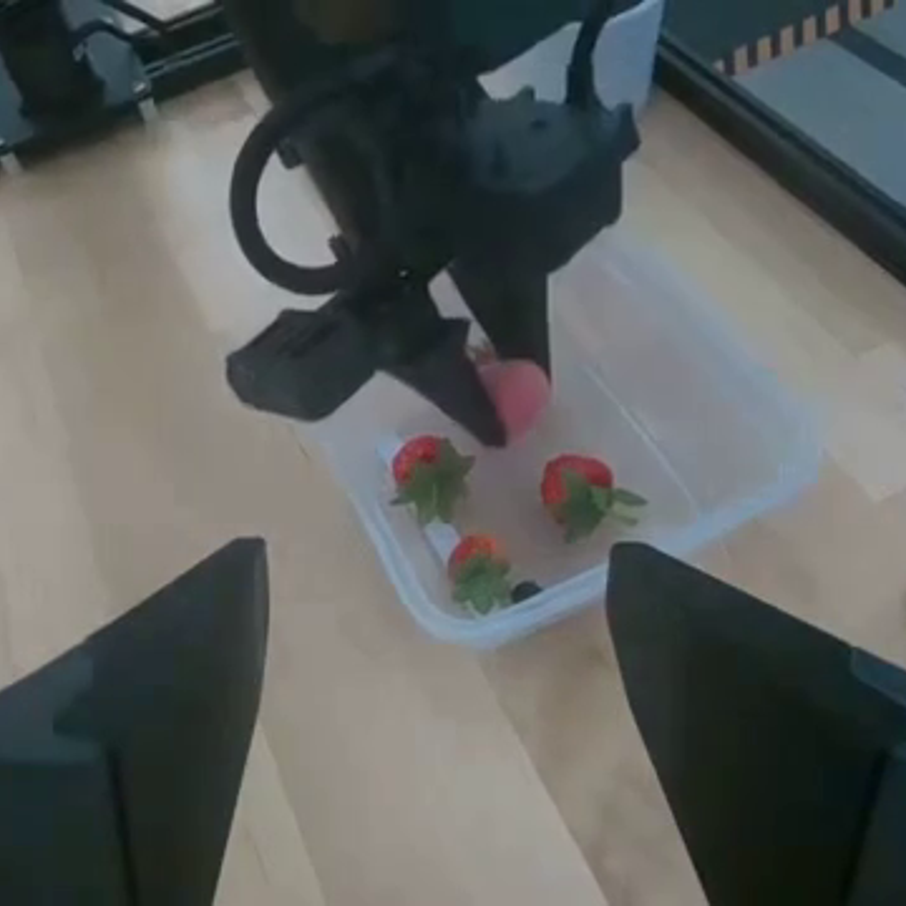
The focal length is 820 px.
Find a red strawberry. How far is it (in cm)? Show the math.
Location: (585, 499)
Endpoints: (562, 524), (610, 472)
Size in the image = sqrt((610 - 562)**2 + (524 - 472)**2) = 71 px
True size ~ 3.0 cm
Depth = focal length * true size / size in the image = 820 * 3.0 / 71 = 34.6 cm
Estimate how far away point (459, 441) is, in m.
0.399
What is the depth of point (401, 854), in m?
0.304
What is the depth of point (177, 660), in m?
0.070
